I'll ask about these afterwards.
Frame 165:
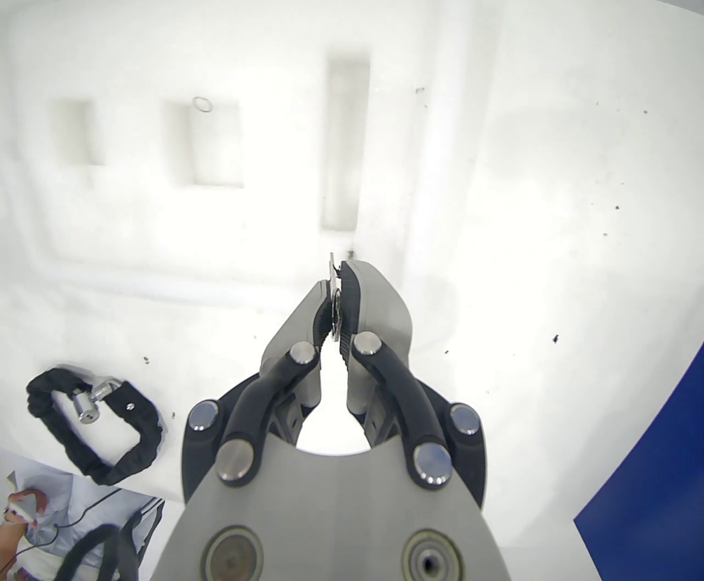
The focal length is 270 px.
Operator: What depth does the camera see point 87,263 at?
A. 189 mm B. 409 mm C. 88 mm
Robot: A
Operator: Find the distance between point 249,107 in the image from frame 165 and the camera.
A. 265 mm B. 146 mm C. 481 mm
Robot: B
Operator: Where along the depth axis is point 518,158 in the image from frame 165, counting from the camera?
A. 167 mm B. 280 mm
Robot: A
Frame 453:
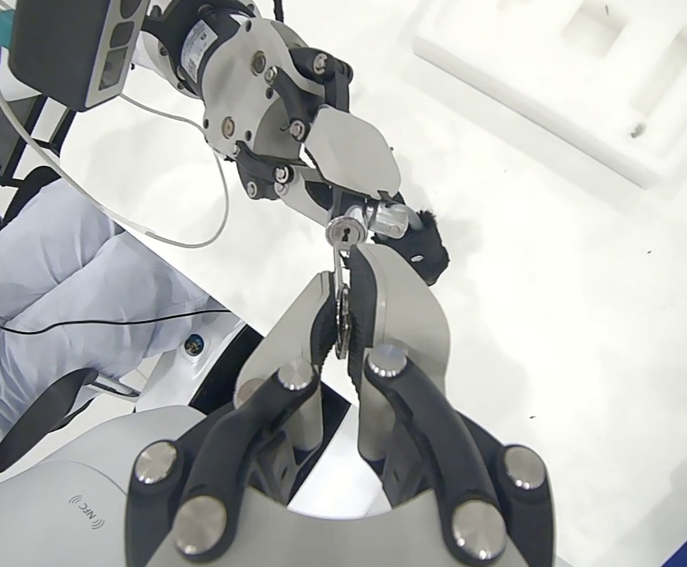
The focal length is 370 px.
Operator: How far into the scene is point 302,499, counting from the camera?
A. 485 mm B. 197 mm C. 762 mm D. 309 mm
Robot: C
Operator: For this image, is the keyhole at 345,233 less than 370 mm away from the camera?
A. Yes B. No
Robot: A
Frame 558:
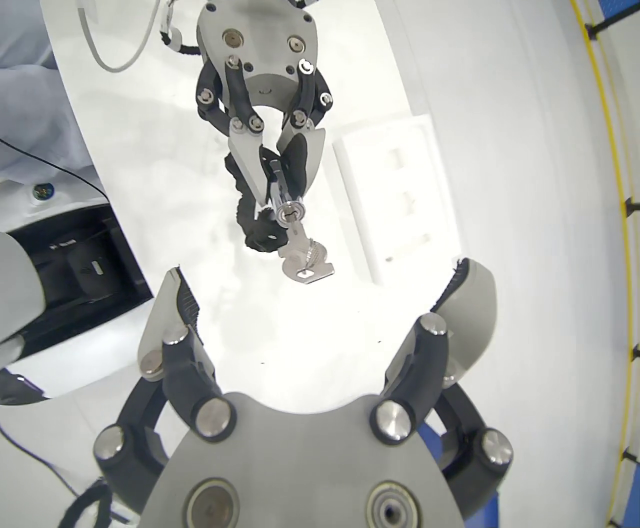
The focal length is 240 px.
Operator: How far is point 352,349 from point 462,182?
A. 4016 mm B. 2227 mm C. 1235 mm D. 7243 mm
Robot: C
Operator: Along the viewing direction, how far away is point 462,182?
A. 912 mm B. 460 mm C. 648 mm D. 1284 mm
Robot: D
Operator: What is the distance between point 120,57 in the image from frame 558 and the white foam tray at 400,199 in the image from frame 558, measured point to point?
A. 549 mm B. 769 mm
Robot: A
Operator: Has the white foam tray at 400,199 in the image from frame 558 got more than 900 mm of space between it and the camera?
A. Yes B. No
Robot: B
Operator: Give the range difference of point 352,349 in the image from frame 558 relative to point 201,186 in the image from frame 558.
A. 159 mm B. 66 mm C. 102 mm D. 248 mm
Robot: C
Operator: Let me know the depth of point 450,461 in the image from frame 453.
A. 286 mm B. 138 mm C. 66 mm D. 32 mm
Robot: C
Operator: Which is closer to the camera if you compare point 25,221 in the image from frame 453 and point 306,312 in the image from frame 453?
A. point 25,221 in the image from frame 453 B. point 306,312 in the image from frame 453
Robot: B
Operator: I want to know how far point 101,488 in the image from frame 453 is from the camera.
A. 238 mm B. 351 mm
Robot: B
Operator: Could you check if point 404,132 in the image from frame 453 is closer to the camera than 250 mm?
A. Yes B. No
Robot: B
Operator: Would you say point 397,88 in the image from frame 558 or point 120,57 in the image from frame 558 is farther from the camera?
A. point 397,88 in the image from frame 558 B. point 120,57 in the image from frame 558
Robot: A
